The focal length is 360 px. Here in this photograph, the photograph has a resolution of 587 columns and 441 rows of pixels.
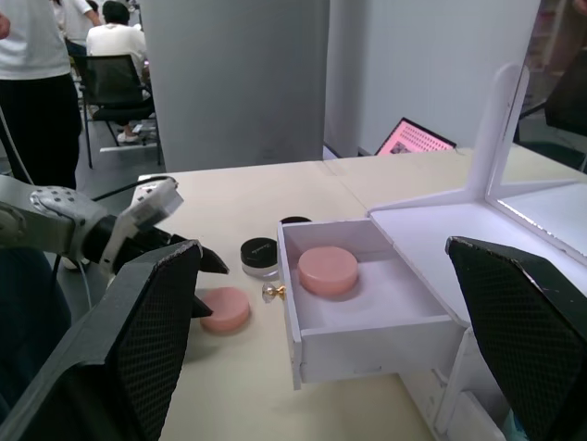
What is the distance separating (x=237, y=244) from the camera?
1.628 feet

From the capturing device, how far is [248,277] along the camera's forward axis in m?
0.433

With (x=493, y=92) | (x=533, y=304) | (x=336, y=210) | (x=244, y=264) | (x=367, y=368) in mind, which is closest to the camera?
(x=533, y=304)

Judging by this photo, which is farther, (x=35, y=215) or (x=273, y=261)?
(x=273, y=261)

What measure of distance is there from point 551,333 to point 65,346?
0.274 ft

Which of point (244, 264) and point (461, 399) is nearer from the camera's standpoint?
point (461, 399)

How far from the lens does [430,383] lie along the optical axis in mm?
256

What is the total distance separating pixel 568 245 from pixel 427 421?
0.166 m

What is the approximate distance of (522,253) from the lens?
82mm

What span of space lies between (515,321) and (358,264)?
268mm

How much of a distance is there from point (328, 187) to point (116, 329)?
629 mm

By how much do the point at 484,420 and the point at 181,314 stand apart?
0.213m

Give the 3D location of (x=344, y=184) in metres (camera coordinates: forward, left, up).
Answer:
(0.686, -0.095, 0.066)

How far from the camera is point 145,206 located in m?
0.331

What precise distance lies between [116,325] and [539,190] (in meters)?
0.396

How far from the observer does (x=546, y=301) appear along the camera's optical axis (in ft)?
0.218

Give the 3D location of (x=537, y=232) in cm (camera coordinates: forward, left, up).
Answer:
(29.5, -19.8, -0.9)

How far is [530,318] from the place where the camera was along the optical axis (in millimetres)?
70

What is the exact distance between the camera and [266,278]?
43.3 centimetres

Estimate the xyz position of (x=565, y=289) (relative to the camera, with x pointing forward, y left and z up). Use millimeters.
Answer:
(69, -52, -13)

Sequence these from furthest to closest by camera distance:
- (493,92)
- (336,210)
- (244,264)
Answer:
(336,210) > (244,264) > (493,92)

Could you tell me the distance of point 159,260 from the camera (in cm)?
7.8

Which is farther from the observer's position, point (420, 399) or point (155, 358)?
point (420, 399)
